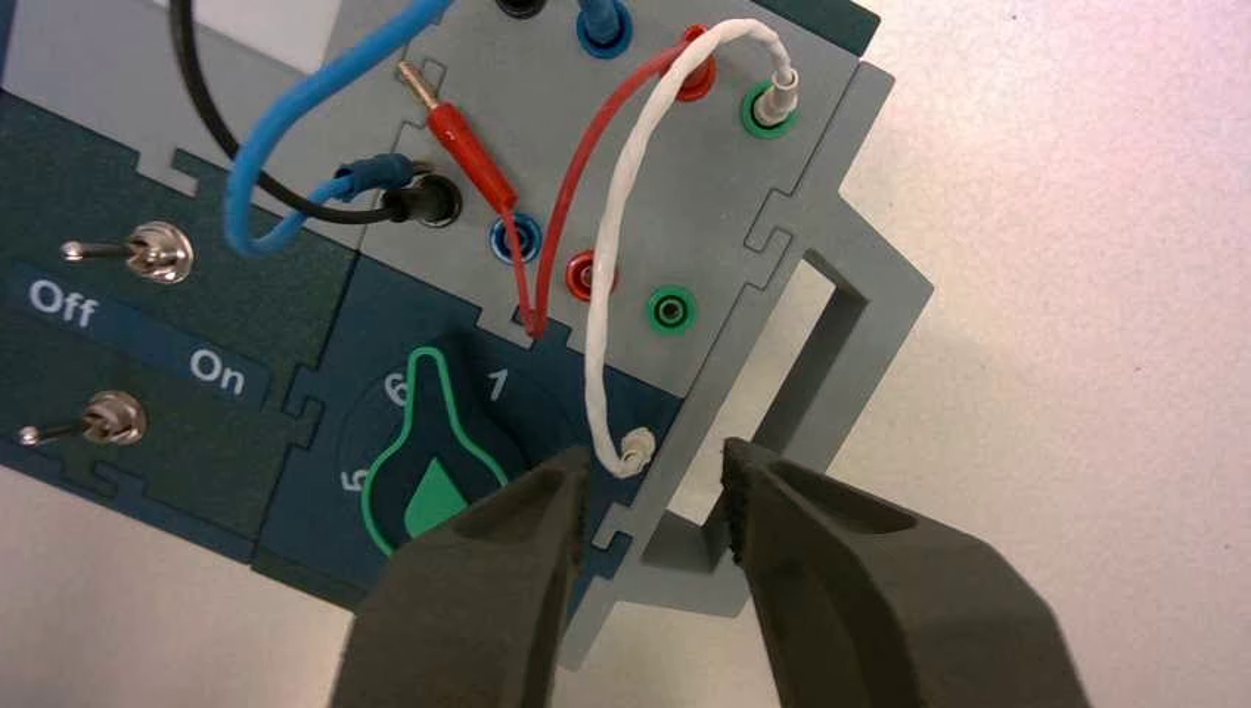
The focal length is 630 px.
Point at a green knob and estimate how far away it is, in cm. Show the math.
Position in the image: (430, 494)
Endpoints: (361, 492), (473, 407)
Apparent size = √((473 − 361)² + (492 − 407)²) = 141 px
Real size ≈ 3.7 cm
Depth = focal length × real size / apparent size = 630 × 3.7 / 141 = 16.5 cm
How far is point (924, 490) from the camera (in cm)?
27.6
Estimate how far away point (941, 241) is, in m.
0.248
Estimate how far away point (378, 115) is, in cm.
16.2
